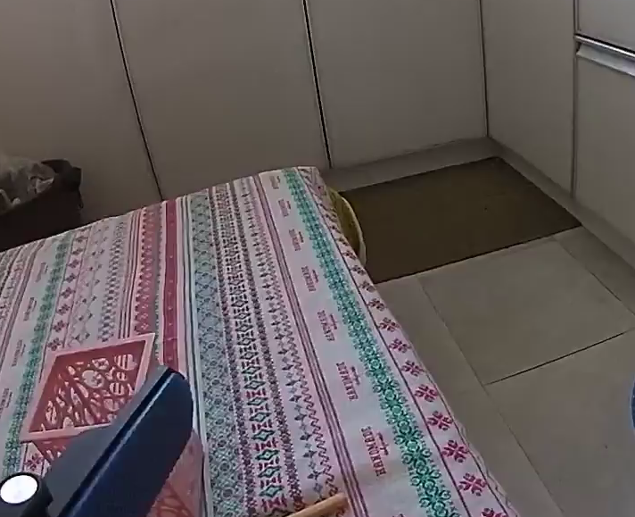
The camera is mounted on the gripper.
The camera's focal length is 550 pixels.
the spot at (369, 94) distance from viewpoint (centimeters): 118.9
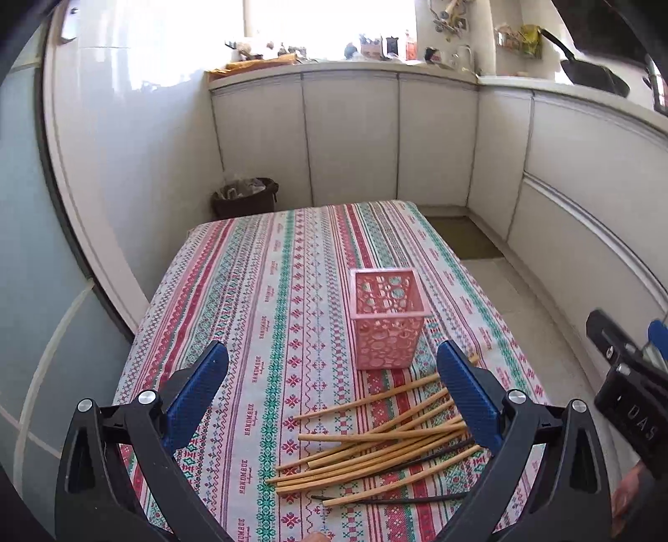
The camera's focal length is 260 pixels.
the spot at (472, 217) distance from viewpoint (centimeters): 119.5
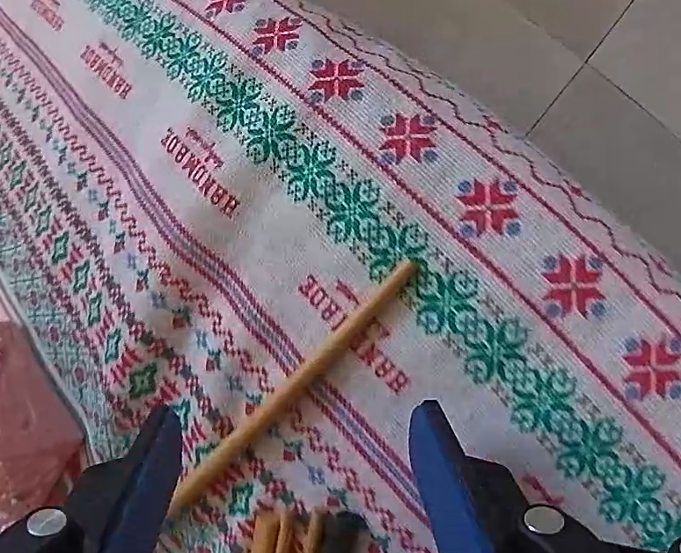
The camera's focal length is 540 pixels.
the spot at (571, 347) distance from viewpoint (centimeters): 13.0
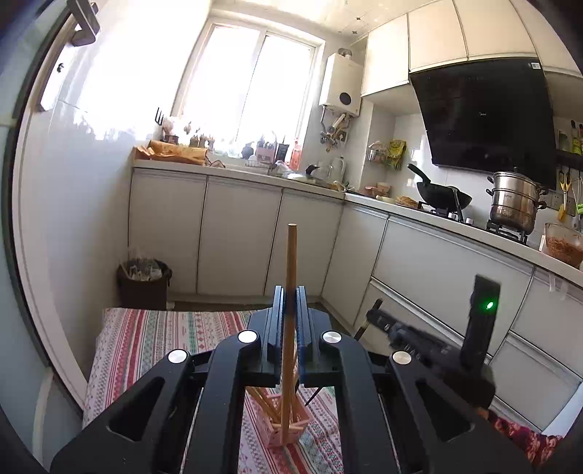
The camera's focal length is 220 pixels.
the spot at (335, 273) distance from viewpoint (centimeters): 135.5
